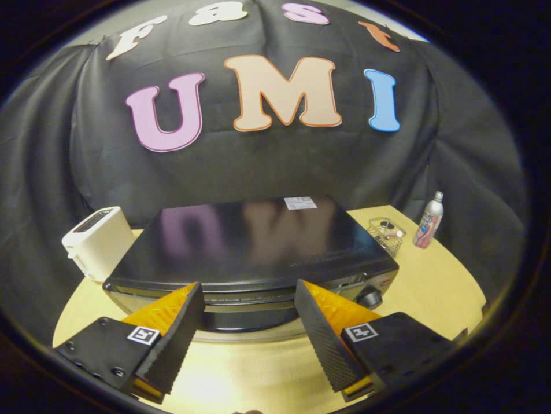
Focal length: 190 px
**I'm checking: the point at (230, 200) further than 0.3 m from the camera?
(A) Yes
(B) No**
(A)

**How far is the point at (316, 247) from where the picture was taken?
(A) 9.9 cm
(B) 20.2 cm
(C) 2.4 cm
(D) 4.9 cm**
(B)

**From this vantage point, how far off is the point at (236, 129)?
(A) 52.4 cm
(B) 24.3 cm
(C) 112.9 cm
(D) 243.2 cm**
(A)

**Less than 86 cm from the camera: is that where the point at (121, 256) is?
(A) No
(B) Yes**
(B)

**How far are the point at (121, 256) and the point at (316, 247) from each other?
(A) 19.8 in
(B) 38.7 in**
(A)

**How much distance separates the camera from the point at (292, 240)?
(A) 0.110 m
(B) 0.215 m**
(B)

